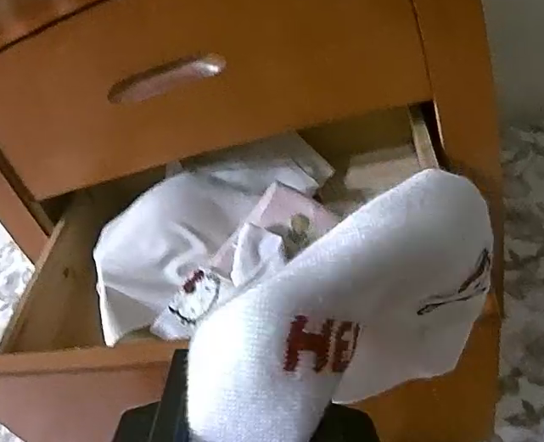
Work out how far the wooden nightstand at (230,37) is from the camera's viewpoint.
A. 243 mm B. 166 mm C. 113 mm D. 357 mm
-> D
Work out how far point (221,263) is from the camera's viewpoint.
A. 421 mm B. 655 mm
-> A
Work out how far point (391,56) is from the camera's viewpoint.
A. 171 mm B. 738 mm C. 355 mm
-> C
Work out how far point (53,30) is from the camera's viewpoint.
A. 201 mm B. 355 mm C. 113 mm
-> B
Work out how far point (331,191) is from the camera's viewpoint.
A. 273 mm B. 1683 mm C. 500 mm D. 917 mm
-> C
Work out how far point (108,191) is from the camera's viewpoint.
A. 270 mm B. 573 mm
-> B
